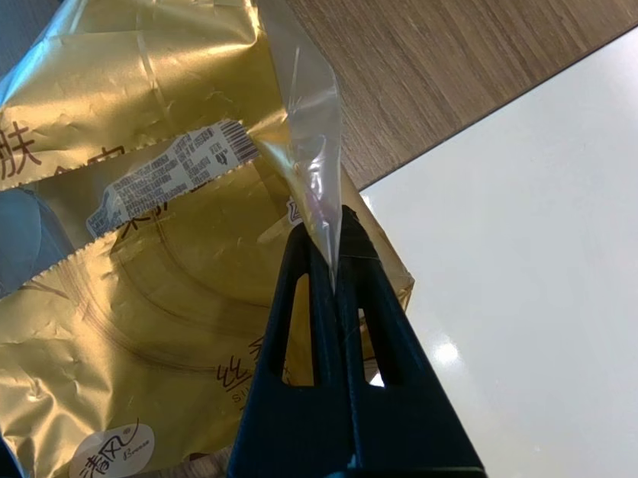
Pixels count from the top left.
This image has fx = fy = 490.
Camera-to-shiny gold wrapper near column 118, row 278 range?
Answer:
Its depth is about 135 millimetres.
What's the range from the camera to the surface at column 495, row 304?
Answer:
Around 258 millimetres.
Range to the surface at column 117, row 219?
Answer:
Its depth is about 131 millimetres.
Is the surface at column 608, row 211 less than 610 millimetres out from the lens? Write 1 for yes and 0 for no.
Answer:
1
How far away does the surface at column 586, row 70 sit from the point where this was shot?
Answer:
The surface at column 586, row 70 sits about 274 millimetres away.
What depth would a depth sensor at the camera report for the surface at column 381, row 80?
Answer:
Depth: 266 millimetres.
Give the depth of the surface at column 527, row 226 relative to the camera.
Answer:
About 264 millimetres.
